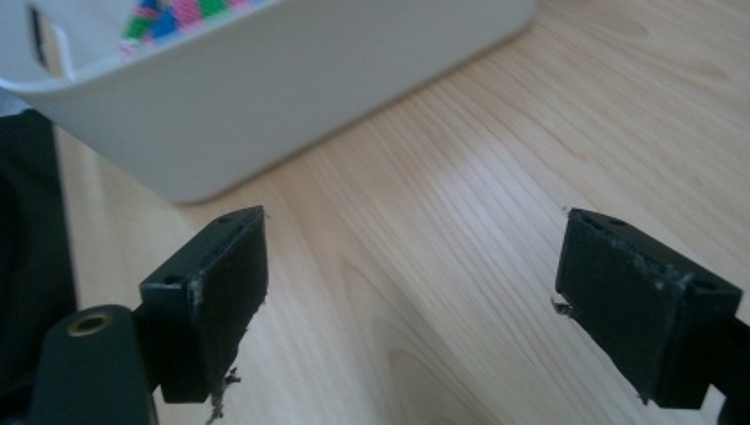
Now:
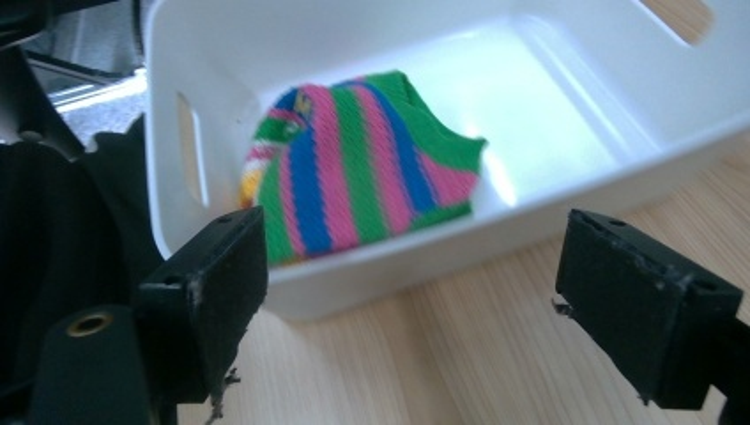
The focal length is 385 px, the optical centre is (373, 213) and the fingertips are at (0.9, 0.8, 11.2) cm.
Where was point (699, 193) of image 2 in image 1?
[554, 25]
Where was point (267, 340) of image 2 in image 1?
[152, 230]
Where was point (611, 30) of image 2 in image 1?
out of view
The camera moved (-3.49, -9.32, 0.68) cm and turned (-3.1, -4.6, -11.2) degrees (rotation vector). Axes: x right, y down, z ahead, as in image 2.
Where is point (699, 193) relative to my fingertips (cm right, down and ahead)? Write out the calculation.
In image 1: (554, 25)
Lens distortion: small
Corrected for the turn = (554, 25) rotated by (3.1, 4.6, 11.2) degrees = (637, 34)
Parallax in y = 34 - 193 = -159 px
Pixels from centre = 34 - 213 = -179 px
Depth = (focal length * move down - pixels from centre * move ahead) / parallax = (385 * (-9.32) - (-179) * 0.68) / (-159) = (-3588.2 - (-121.72)) / (-159) = -3466.48 / (-159) = 21.8 cm
Right of the camera ~ 18.7 cm
Down from the camera ~ -1.1 cm
Offset = (right, down, depth) - fingertips = (18.7, -1.1, 21.8) - (0.9, 0.8, 11.2) = (17.8, -1.9, 10.6) cm
Is that point where the fingertips would close? no
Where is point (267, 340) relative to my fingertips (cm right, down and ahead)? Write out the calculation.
In image 1: (152, 230)
Lens distortion: small
Corrected for the turn = (152, 230) rotated by (3.1, 4.6, 11.2) degrees = (194, 170)
Parallax in y = 170 - 340 = -170 px
Pixels from centre = 170 - 213 = -43 px
Depth = (focal length * move down - pixels from centre * move ahead) / parallax = (385 * (-9.32) - (-43) * 0.68) / (-170) = (-3588.2 - (-29.24)) / (-170) = -3558.96 / (-170) = 20.9 cm
Right of the camera = (x - centre x) * depth / focal length = (267 - 373) * 20.9 / 385 = -5.8 cm
Down from the camera = (y - centre y) * depth / focal length = (340 - 213) * 20.9 / 385 = 6.9 cm
Offset = (right, down, depth) - fingertips = (-5.8, 6.9, 20.9) - (0.9, 0.8, 11.2) = (-6.7, 6.1, 9.7) cm
Is that point where the fingertips would close? no
